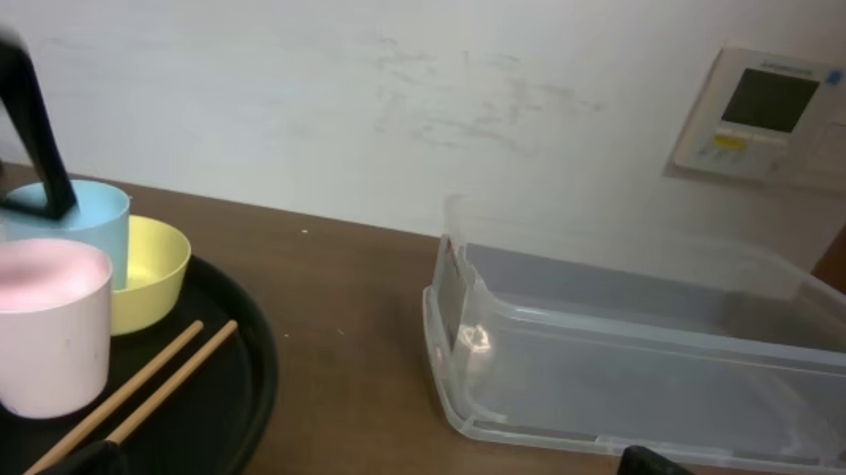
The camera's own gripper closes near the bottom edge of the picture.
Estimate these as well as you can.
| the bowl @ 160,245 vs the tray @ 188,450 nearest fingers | the tray |
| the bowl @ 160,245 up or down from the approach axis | down |
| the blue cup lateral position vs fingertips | left: 19.3 centimeters |
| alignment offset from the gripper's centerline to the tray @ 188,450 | left: 10.2 centimeters, then down: 13.6 centimeters |
